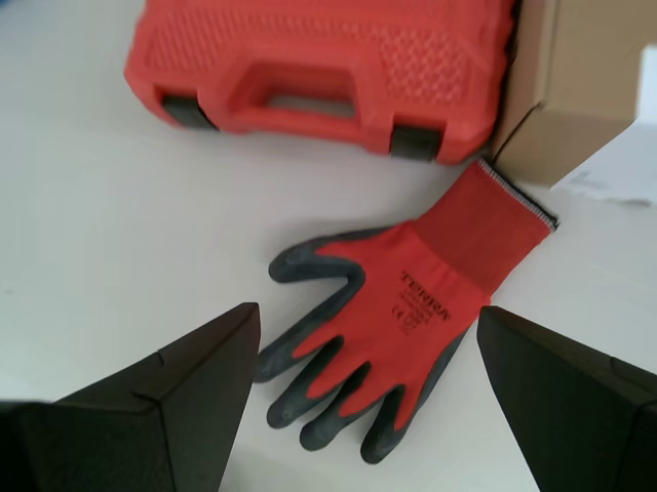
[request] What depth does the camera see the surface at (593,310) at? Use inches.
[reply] approx. 11.3 inches
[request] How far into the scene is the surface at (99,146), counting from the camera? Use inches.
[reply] approx. 14.1 inches
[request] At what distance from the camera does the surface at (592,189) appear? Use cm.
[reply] approx. 28.5 centimeters
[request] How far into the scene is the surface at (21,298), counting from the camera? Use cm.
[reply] approx. 34.7 centimeters
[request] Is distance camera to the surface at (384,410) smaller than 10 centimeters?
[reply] no
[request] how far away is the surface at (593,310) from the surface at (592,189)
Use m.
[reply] approx. 0.088 meters
